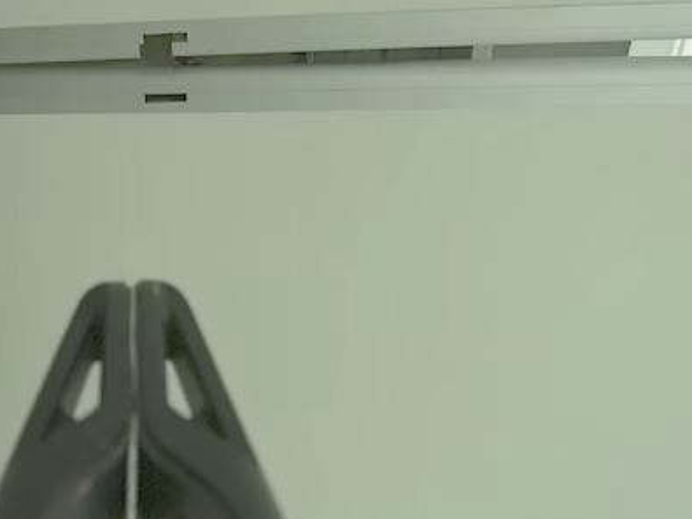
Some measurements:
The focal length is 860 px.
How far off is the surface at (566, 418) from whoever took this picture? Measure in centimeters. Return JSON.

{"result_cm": 93.5}

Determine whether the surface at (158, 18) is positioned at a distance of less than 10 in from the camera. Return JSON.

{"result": false}

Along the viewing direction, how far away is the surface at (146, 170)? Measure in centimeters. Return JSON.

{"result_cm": 72.9}

